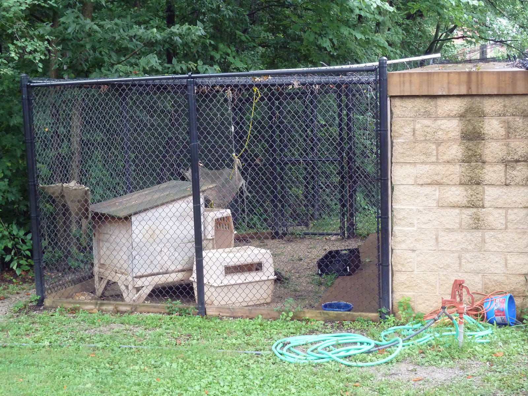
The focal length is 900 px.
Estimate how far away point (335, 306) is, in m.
8.845
